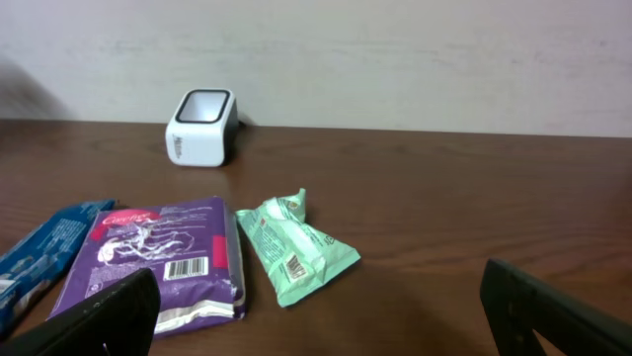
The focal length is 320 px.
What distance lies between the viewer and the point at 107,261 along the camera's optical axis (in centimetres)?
24.7

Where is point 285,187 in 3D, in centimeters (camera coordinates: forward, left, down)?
(43.9, 3.7, 1.5)

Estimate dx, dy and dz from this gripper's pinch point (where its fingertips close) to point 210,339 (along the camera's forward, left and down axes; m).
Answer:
(0.158, 0.081, 0.094)

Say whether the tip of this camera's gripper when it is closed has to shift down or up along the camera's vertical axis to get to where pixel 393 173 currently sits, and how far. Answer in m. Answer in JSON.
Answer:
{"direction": "up", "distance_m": 0.039}

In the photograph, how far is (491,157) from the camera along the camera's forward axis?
1.662 feet

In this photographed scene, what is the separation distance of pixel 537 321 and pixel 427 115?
1.800ft

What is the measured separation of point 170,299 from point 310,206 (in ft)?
0.672

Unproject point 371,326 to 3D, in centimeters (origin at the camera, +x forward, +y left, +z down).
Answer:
(26.1, -4.8, 12.3)

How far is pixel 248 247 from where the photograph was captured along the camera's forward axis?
1.116ft

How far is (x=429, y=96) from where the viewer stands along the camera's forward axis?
1.841 ft

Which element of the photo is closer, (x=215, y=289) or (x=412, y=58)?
(x=215, y=289)

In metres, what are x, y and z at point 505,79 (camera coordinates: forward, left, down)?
(0.534, -0.323, -0.163)

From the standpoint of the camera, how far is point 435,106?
0.569 metres

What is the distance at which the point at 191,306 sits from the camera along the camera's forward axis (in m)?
0.240

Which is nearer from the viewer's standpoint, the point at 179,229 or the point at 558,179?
the point at 179,229

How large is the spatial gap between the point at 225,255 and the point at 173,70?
1.480 ft

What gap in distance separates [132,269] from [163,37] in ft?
1.504

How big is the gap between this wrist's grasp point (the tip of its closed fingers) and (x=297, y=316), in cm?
19.4

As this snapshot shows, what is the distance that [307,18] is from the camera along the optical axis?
0.516 metres

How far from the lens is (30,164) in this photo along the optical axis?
0.497 metres

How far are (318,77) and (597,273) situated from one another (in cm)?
45.6

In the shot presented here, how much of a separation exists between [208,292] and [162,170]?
0.299m

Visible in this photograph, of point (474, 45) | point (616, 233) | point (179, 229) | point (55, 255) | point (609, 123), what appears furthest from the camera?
point (609, 123)

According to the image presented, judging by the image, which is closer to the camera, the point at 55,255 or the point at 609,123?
the point at 55,255

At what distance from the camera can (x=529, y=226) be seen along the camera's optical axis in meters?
0.364

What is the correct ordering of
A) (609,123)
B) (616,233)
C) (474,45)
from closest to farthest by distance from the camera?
1. (616,233)
2. (474,45)
3. (609,123)

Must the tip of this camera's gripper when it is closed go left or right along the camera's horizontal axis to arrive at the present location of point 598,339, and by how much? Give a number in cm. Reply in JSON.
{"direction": "right", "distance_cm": 5.3}
